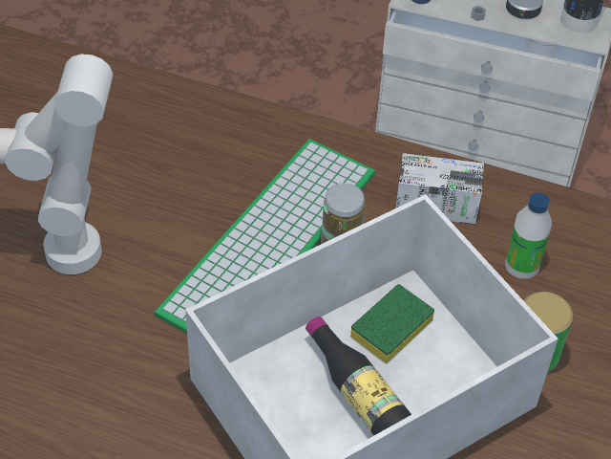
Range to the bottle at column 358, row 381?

Close to 1.73 metres.

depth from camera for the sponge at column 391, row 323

Looks like 1.83 metres.

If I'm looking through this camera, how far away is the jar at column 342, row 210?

About 1.84 metres.

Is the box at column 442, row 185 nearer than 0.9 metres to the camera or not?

no

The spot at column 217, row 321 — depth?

1.71 metres from the camera.

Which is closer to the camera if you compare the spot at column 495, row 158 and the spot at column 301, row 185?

The spot at column 301, row 185, it seems.

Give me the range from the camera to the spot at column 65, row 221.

Depth: 1.82 metres.

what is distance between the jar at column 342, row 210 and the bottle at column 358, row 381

Close to 0.27 metres.

